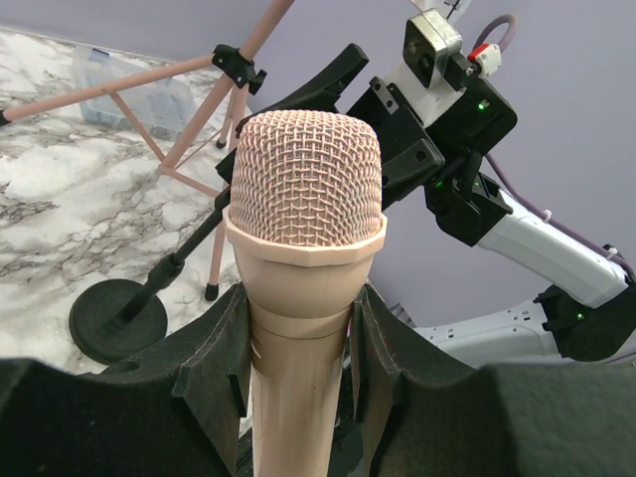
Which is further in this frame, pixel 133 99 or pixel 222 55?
pixel 133 99

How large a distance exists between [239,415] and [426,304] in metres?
0.850

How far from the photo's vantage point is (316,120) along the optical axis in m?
0.102

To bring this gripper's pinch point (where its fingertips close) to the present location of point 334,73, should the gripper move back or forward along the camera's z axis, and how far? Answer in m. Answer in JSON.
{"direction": "forward", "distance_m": 0.174}

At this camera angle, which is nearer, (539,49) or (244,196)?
(244,196)

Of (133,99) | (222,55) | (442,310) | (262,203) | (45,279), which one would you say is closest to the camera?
(262,203)

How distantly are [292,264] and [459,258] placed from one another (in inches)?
31.47

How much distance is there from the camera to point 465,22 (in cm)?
72.2

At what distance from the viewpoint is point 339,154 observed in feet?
0.333

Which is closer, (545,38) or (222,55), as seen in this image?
(222,55)

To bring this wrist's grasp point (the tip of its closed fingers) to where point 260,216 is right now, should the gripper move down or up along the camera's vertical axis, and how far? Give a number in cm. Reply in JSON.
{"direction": "up", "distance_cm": 2.6}

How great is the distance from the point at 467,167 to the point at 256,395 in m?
0.295

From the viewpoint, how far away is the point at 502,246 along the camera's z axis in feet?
1.398

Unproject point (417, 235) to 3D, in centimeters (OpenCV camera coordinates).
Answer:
(21.7, -1.9, 87.6)

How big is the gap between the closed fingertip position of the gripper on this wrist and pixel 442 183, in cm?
27.1

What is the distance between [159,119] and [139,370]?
0.682 metres

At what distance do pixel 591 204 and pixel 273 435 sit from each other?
76.0 centimetres

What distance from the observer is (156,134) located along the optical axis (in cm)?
68.9

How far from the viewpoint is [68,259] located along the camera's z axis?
18.47 inches

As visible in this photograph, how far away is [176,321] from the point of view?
20.64 inches

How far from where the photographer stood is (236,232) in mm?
107

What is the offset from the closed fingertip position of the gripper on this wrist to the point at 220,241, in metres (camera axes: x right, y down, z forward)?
(-0.136, -0.021, 0.399)

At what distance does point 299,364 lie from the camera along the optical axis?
0.412ft

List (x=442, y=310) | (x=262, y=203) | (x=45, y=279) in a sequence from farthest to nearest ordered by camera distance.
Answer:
(x=442, y=310)
(x=45, y=279)
(x=262, y=203)

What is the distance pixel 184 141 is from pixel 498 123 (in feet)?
1.448

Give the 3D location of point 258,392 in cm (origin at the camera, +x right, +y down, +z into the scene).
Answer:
(-2.2, 5.3, 13.9)

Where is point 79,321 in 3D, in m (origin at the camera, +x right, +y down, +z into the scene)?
(-0.269, 0.087, 0.427)
